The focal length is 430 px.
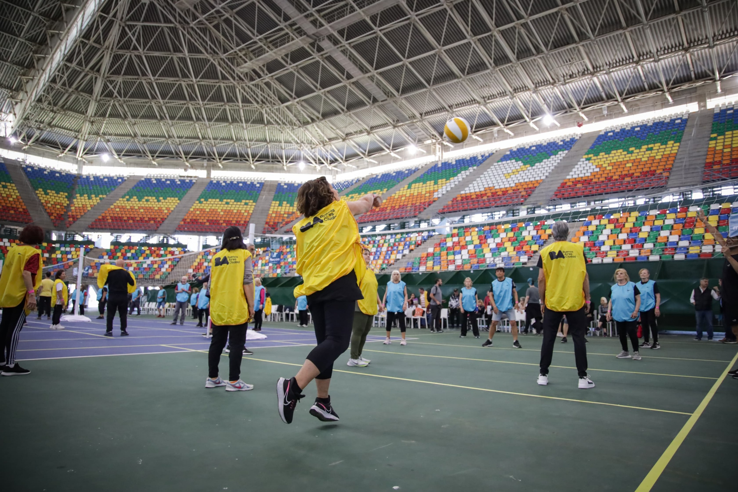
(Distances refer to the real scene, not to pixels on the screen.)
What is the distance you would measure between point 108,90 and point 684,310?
37761 millimetres

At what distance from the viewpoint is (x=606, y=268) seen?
1664cm

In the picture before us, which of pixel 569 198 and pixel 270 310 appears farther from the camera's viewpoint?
pixel 569 198

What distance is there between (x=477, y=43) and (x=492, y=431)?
25.3 meters

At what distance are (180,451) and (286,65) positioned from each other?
1181 inches

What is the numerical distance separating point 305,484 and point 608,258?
1885 cm

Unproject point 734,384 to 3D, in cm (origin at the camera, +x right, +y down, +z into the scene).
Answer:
(426, 162, 500)

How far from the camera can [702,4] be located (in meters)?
20.5

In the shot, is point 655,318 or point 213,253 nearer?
point 655,318

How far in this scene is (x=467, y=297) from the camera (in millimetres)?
13109

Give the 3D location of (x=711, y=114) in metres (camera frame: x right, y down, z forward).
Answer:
(20.94, -8.06, 26.30)

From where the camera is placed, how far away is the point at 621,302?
7.78 meters

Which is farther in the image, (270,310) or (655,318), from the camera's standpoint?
(270,310)

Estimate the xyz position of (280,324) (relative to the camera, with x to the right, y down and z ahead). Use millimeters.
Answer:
(-4011, 3597, 19562)

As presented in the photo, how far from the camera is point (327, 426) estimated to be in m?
3.22

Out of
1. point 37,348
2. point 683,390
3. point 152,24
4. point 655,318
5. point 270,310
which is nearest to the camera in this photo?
point 683,390

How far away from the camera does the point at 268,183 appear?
1720 inches

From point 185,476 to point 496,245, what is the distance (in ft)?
71.9

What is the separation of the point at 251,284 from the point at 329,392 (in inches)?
56.9

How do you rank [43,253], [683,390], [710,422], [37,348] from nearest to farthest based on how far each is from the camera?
[710,422], [683,390], [37,348], [43,253]

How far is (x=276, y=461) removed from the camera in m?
2.46

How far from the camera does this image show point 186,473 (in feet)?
7.39

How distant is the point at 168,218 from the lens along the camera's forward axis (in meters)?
38.5
